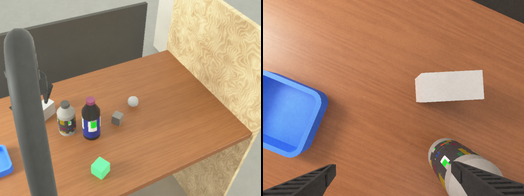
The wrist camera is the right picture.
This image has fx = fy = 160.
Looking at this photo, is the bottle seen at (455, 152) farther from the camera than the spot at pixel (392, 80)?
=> No.
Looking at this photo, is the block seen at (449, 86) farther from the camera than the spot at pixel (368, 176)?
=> No.
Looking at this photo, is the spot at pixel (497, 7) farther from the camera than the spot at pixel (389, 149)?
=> Yes.
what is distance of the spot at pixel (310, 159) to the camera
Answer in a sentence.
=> By my estimate, the spot at pixel (310, 159) is 10.3 in from the camera.
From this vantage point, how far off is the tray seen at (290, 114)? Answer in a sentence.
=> The tray seen at (290, 114) has a depth from the camera of 10.2 in.
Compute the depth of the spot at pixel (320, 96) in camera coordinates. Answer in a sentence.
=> From where the picture was taken, the spot at pixel (320, 96) is about 9.5 in away.
